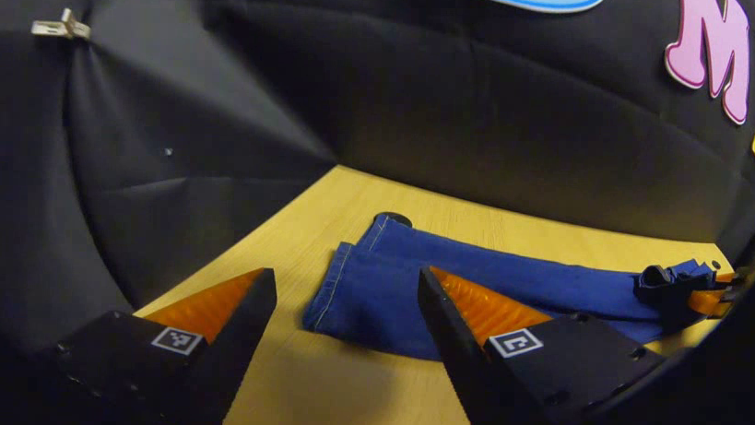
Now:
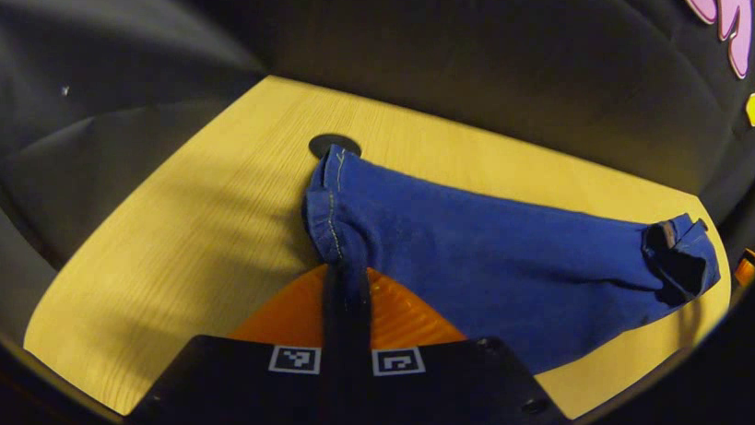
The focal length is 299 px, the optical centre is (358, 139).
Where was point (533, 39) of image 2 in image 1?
[538, 135]
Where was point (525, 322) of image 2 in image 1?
hidden
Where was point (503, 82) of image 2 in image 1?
[519, 171]
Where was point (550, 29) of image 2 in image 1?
[551, 126]
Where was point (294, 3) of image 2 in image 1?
[364, 111]
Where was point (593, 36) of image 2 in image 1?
[587, 126]
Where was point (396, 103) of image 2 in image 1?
[437, 190]
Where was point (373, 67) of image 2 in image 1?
[420, 162]
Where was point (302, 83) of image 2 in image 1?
[365, 173]
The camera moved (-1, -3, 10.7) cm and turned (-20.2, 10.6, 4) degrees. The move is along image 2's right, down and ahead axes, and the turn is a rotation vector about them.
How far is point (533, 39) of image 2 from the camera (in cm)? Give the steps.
Same point in image 1: (538, 135)
Lens distortion: too large to triangulate
Depth ~ 24.8 cm
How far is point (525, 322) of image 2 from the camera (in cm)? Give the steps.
Same point in image 1: hidden, so can't triangulate
Depth ~ 16.4 cm
